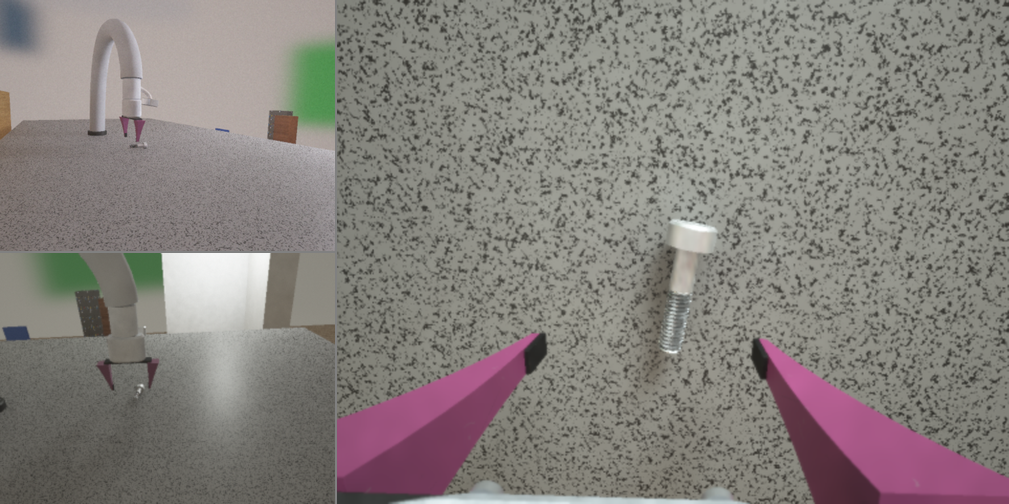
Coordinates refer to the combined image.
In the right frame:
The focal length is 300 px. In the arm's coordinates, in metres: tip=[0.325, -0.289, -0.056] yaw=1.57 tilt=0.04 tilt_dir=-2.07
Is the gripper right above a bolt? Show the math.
Bolt: at (683, 277)
Where the gripper would land: (656, 314)
Offset right in the image ≈ 0.014 m
Offset up in the image ≈ 0.025 m
Image right, in the arm's axes = (cos(yaw), sin(yaw)) = (cos(1.57), sin(1.57)) = (0.001, 1.000)
Image up, in the arm's axes = (-sin(yaw), cos(yaw)) = (-1.000, 0.001)
Move = offset right × image right + offset up × image up = 0.014 × (0.001, 1.000) + 0.025 × (-1.000, 0.001) = (-0.025, 0.014) m
Target = tip + move = (0.325, -0.289) + (-0.025, 0.014) = (0.300, -0.275) m
Distance to move = √((-0.025)² + 0.014²) = 0.029 m
Lined up (within 0.02 m)? 0.029 ≥ 0.02, so no
